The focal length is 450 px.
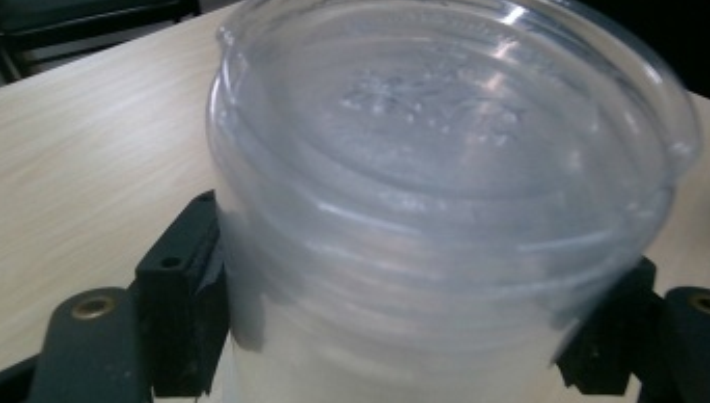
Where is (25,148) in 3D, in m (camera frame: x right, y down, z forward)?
(-0.221, -0.035, 0.288)

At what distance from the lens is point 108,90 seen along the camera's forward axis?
0.34 metres

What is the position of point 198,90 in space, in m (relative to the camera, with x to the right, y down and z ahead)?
(-0.124, -0.088, 0.347)

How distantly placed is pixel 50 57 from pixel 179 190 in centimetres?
130.2

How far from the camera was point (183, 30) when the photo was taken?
40.4 cm

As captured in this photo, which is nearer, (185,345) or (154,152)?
(185,345)

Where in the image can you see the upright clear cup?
(441,219)

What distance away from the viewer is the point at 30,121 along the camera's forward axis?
30.7 cm

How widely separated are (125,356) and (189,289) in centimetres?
1.5

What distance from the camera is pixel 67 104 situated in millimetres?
321

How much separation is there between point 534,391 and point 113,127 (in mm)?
306

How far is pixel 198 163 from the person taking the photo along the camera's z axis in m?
0.29

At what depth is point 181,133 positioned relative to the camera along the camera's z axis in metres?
0.31

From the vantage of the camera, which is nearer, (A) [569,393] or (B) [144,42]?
(A) [569,393]

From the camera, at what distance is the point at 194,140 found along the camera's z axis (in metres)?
0.31

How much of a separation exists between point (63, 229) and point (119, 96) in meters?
0.13

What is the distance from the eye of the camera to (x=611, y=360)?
0.08 metres

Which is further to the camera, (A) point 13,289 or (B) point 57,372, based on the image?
(A) point 13,289
